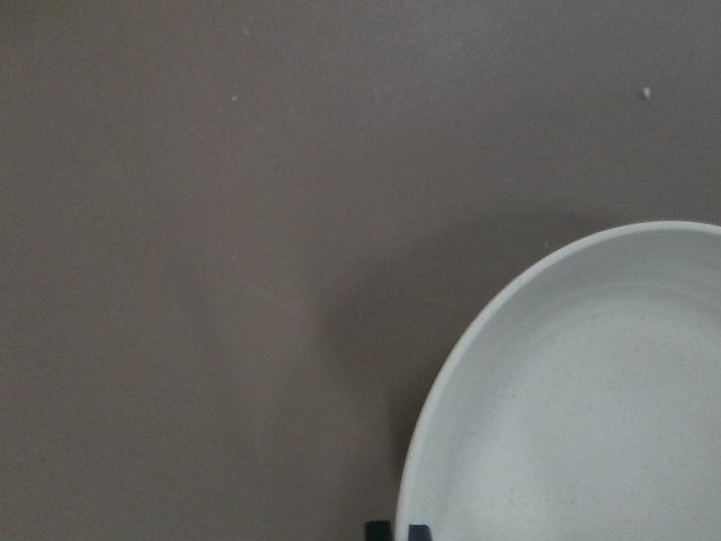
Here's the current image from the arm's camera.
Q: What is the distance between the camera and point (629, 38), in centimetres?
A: 19.5 cm
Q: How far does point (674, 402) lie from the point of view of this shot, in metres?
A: 0.183 m
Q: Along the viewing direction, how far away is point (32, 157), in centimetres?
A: 15.9 cm
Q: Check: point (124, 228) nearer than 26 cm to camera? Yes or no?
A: Yes
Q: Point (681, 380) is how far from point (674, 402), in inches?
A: 0.3 in
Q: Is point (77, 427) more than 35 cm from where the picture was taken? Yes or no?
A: No
